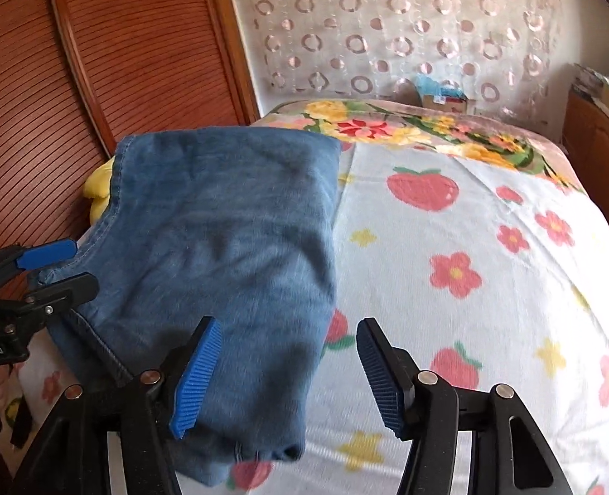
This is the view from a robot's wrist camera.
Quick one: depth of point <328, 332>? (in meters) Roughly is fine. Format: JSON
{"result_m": 0.15}
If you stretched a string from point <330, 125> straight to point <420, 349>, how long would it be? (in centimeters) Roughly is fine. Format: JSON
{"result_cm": 123}
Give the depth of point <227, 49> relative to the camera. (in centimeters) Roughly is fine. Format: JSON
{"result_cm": 103}
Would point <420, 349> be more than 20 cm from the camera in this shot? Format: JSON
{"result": false}
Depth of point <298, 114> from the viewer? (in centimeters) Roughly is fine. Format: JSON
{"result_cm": 131}
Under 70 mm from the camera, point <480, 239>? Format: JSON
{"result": false}
